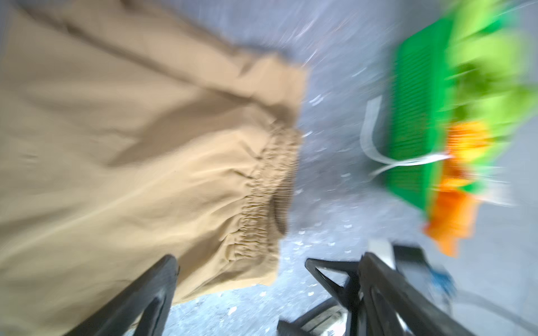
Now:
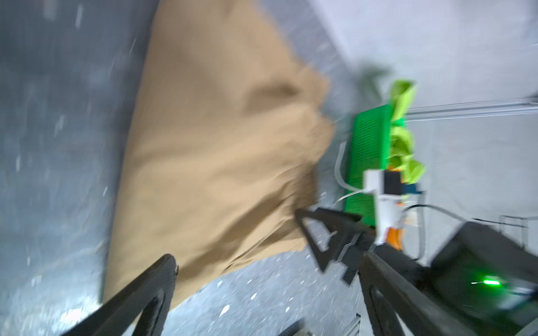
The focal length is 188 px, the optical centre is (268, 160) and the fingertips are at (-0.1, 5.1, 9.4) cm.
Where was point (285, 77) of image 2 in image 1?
[222, 86]
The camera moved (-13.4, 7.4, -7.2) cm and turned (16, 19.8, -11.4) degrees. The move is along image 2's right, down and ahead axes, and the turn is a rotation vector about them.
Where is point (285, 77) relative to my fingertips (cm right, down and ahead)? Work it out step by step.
Same point in image 1: (222, 86)
Lens distortion: small
Corrected for the turn = (222, 86) rotated by (-16, -19.8, 11.4) degrees = (163, 121)
Disparity in x = 163 − 285 = -122 px
Pixels from centre = 163 − 268 = -105 px
Depth = (focal length × move right − pixels from centre × move ahead) / disparity = (188 × (-13.4) − (-105) × (-7.2)) / (-122) = (-2519.2 − 756) / (-122) = -3275.2 / (-122) = 26.8 cm
Right of the camera ≈ 2.4 cm
Down from the camera ≈ -11.1 cm
From the fingertips = (right, down, depth) − fingertips = (2.4, -11.1, 26.8) − (-0.1, 5.1, 9.4) = (2.5, -16.2, 17.4) cm
Would the fingertips close on that exact spot? no
